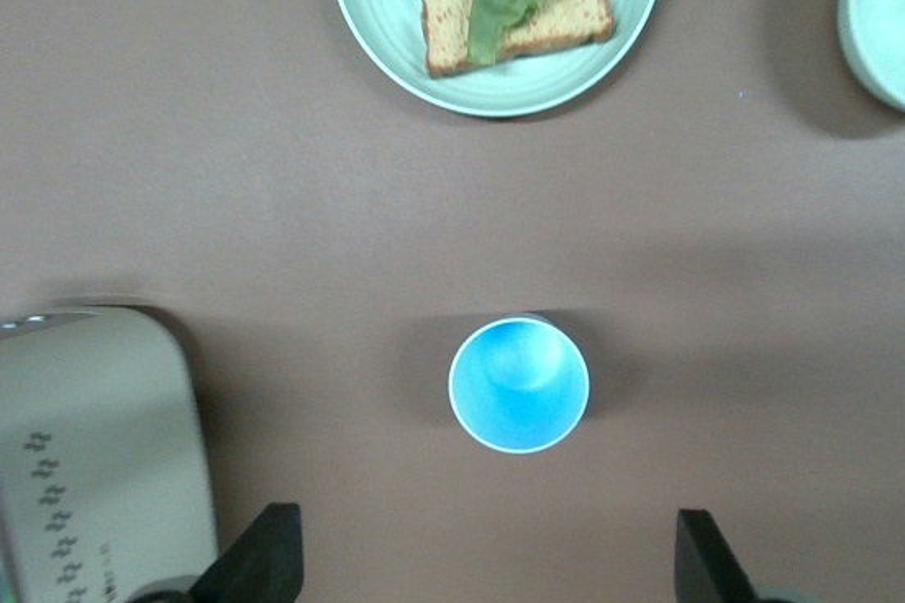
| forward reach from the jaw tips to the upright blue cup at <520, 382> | 10.5in |
